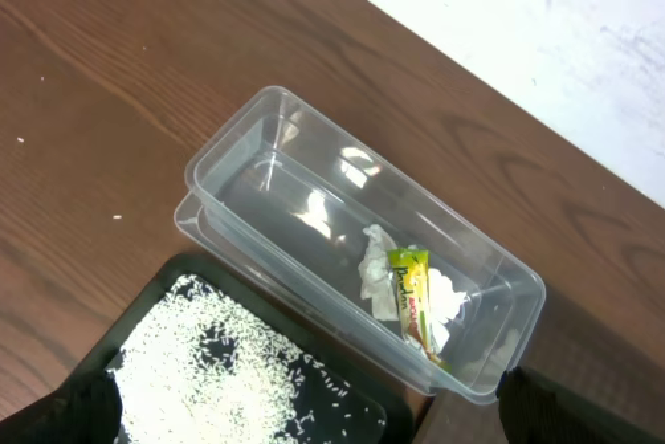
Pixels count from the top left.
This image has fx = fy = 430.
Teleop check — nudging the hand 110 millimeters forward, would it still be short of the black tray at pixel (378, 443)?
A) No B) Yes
B) Yes
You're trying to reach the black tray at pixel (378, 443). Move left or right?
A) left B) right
B) right
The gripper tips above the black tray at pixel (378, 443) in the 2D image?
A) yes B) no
A) yes
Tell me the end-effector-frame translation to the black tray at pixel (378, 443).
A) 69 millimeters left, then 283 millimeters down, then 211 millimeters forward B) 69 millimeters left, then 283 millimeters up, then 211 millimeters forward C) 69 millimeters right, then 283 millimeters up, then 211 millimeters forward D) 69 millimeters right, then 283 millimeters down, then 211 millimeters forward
D) 69 millimeters right, then 283 millimeters down, then 211 millimeters forward
